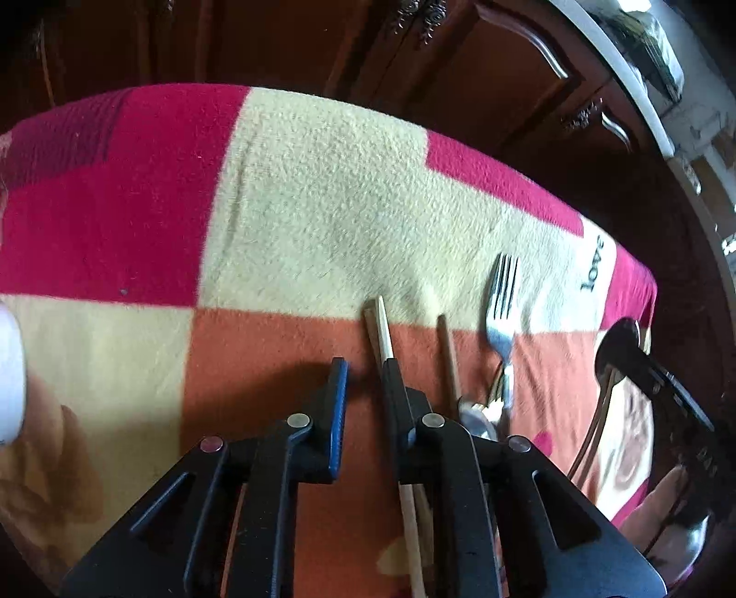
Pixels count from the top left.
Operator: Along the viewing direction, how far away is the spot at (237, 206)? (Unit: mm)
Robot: 112mm, roughly.
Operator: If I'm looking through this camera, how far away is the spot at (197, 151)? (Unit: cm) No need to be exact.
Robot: Estimated at 10cm.
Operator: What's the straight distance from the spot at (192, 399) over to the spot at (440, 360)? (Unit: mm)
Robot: approx 127mm
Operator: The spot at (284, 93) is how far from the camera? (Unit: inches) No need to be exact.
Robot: Approximately 4in.
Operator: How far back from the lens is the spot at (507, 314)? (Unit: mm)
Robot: The spot at (507, 314) sits about 174mm away.
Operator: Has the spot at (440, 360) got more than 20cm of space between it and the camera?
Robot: no
